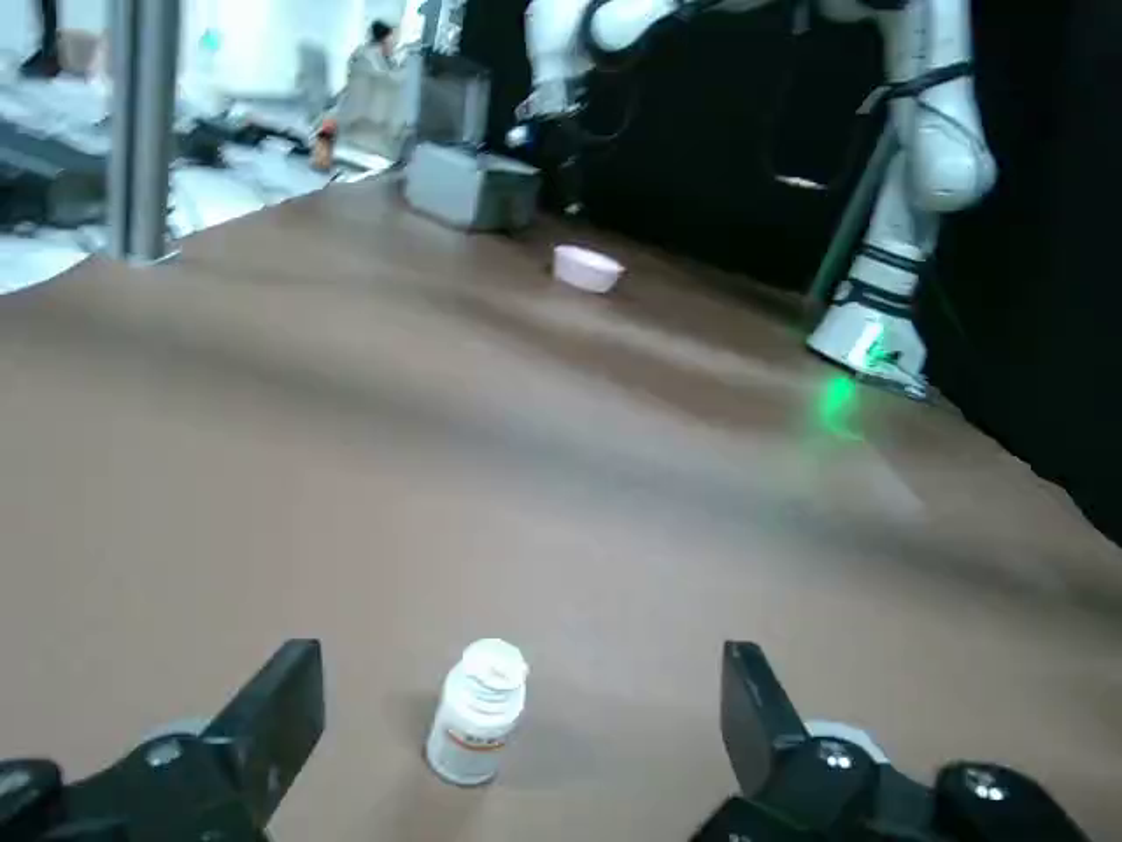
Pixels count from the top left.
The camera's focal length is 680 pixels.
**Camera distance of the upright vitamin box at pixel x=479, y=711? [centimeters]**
Close to 26.7 cm.

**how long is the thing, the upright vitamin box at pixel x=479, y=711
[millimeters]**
My estimate is 62 mm.

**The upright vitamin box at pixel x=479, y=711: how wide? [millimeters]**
Around 33 mm, I'd say.

